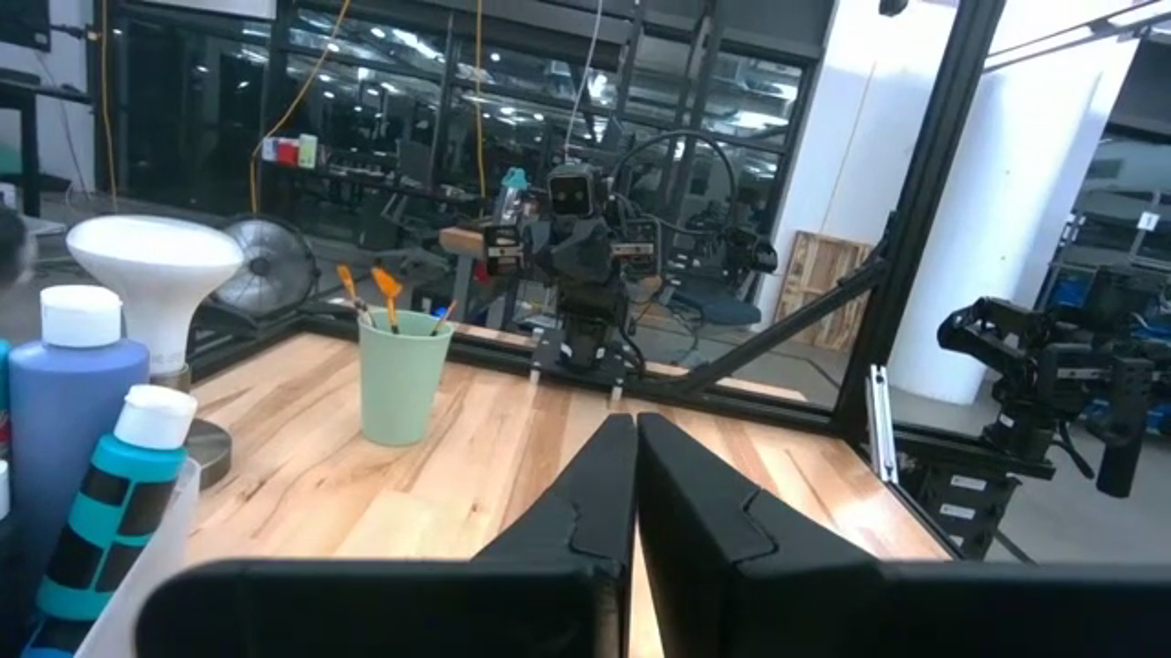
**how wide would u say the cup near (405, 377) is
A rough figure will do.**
Roughly 7 centimeters.

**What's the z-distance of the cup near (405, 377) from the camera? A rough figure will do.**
Roughly 50 centimeters.

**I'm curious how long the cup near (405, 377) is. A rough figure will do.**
Roughly 12 centimeters.

